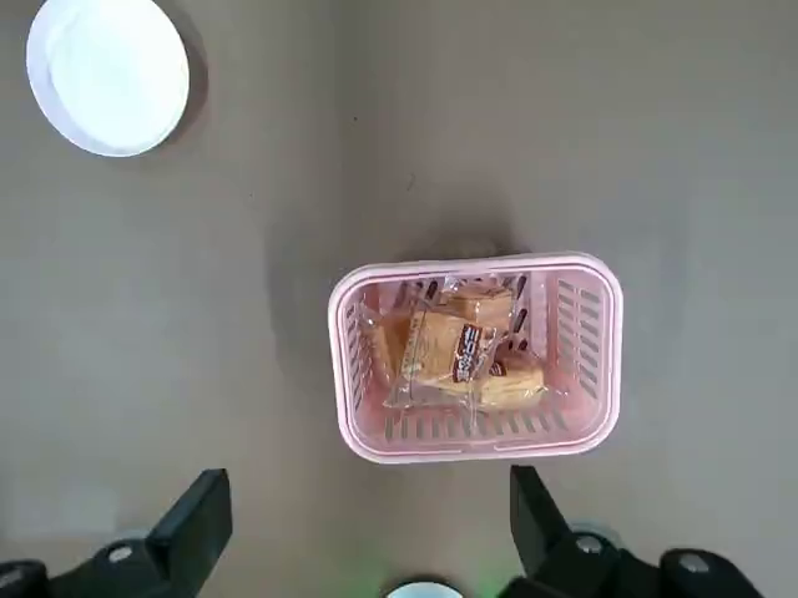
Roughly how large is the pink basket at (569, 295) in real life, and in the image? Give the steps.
True size: about 26.5 cm
Edge pixels: (334, 369), (620, 349)
Size in the image = sqrt((620 - 334)^2 + (369 - 349)^2) = 287 px
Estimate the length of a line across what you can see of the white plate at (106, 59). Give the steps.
True size: about 18.6 cm
Edge pixels: (29, 78), (188, 78)
Size in the image = 188 - 29 = 159 px
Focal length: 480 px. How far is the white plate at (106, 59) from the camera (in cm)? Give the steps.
Distance from the camera = focal length * true size / size in the image = 480 * 18.6 / 159 = 56.2 cm
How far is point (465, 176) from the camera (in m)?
0.570
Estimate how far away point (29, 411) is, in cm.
65.2
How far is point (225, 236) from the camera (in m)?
0.594
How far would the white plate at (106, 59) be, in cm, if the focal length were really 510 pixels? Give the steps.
Distance from the camera = focal length * true size / size in the image = 510 * 18.6 / 159 = 59.7 cm
